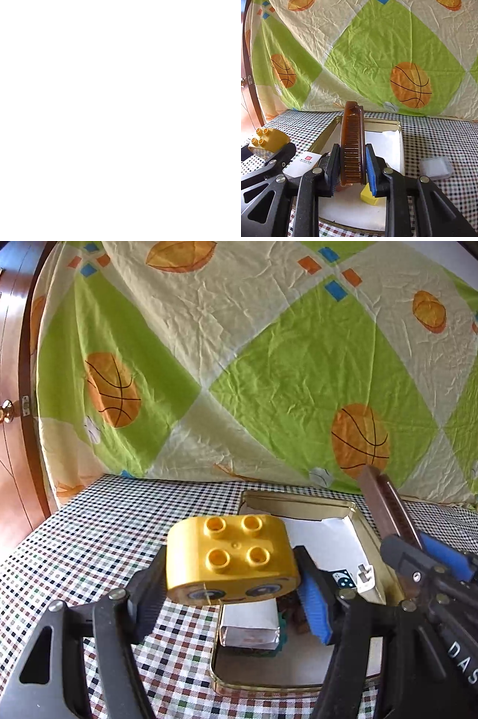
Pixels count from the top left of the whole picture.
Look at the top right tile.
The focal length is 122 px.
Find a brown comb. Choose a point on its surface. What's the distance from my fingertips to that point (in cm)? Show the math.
Where the fingertips would meet: at (352, 149), depth ≈ 12.9 cm
Brown comb: at (353, 141), depth ≈ 11.7 cm
Ahead = object depth - fingertip depth = 11.7 - 12.9 = -1.2 cm
Right of the fingertips ≈ 0.1 cm
Down from the fingertips ≈ -1.1 cm
Distance = √(ahead² + right² + down²) = √((-1.2)² + 0.1² + (-1.1)²) = 1.6 cm
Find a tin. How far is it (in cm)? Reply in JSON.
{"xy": [400, 130], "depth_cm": 29.5}
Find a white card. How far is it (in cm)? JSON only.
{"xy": [305, 162], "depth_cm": 19.4}
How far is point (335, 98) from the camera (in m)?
0.479
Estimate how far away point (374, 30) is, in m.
0.308
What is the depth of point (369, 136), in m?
0.351
